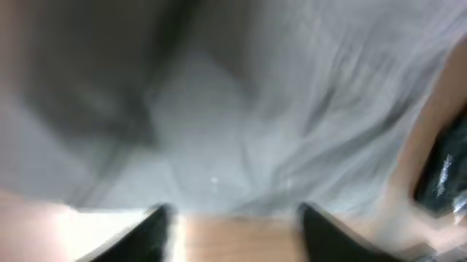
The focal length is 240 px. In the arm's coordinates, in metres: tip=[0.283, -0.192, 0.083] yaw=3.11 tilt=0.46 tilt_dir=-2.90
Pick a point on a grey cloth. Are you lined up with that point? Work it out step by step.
Grey cloth: at (241, 109)
Going straight down, the gripper lands at: (177, 137)
Error right in the image: about 0.052 m
Error up in the image: about 0.017 m
Image right, in the arm's axes = (cos(yaw), sin(yaw)) = (cos(3.11), sin(3.11)) = (-1.000, 0.032)
Image up, in the arm's axes = (-sin(yaw), cos(yaw)) = (-0.032, -1.000)
Move = error right * image right + error up * image up = 0.052 * (-1.000, 0.032) + 0.017 * (-0.032, -1.000) = (-0.053, -0.015) m
New position = tip + move = (0.283, -0.192) + (-0.053, -0.015) = (0.230, -0.207) m
Length of the move = sqrt((-0.053)^2 + (-0.015)^2) = 0.055 m
Lined up (within 0.02 m)? 0.055 >= 0.02, so no
